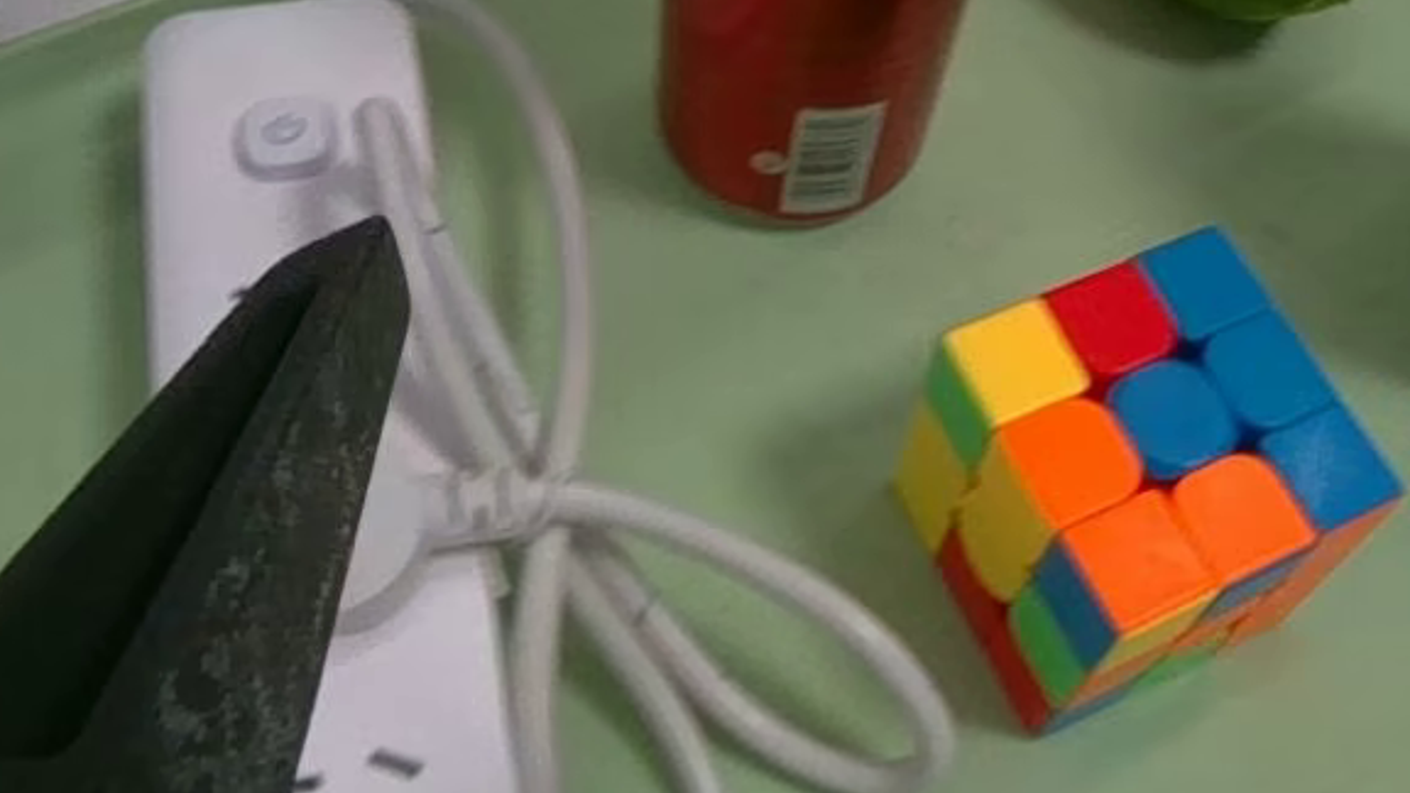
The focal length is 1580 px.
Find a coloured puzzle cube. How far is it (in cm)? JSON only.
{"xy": [1141, 468], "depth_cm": 24.3}
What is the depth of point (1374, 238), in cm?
34.0
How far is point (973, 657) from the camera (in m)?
0.282
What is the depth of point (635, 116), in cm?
33.1
